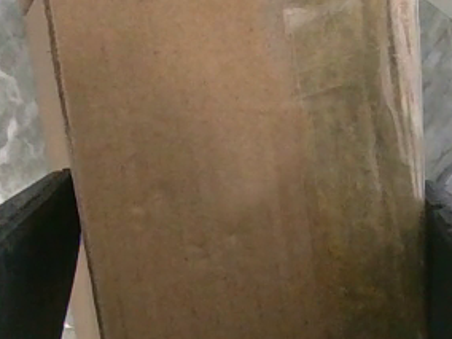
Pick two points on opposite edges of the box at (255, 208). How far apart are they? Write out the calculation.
Actual size ≈ 5.8 cm
Edge pixels: (81, 220), (422, 197)
Size in pixels = √((422 − 81)² + (220 − 197)²) = 342 px
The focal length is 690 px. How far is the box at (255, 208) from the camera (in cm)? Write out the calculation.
Depth = focal length × actual size ÷ size in pixels = 690 × 5.8 ÷ 342 = 11.7 cm
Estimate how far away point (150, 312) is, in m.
0.11
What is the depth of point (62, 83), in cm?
10.6
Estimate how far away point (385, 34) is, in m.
0.12
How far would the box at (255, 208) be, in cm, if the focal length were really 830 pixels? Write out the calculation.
Depth = focal length × actual size ÷ size in pixels = 830 × 5.8 ÷ 342 = 14.1 cm
